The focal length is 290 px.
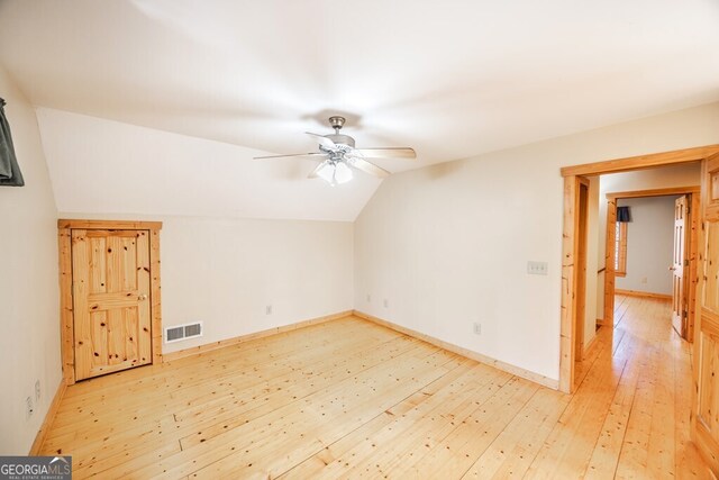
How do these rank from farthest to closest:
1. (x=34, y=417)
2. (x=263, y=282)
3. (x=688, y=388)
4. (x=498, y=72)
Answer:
1. (x=263, y=282)
2. (x=688, y=388)
3. (x=34, y=417)
4. (x=498, y=72)

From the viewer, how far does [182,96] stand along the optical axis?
1.99 meters

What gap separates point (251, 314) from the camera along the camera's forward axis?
412 cm

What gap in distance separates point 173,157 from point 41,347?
188 cm

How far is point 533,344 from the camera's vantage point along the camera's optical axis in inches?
118

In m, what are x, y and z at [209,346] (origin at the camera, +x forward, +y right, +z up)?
(3.73, -1.93, -1.37)

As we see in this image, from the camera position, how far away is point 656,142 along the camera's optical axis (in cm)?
226

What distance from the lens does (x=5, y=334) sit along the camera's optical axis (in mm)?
1595

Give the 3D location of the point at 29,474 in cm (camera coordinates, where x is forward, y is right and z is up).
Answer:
(148, -169, -120)

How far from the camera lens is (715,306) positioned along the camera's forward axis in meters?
1.90

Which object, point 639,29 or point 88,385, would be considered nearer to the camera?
point 639,29

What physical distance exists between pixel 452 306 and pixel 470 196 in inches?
55.4

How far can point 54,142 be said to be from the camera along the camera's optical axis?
240 centimetres

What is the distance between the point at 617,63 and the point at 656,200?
7.14 meters

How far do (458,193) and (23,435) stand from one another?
417 cm

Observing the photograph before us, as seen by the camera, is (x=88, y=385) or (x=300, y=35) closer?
(x=300, y=35)

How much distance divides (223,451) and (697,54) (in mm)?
3694

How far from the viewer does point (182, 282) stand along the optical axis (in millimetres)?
3547

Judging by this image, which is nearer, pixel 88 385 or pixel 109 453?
pixel 109 453

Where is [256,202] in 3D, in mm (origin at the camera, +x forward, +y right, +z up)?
(3891, -1379, 497)

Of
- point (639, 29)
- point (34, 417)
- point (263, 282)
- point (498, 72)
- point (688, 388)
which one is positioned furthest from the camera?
point (263, 282)

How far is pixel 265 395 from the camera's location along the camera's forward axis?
2.75m

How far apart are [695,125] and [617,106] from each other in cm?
58
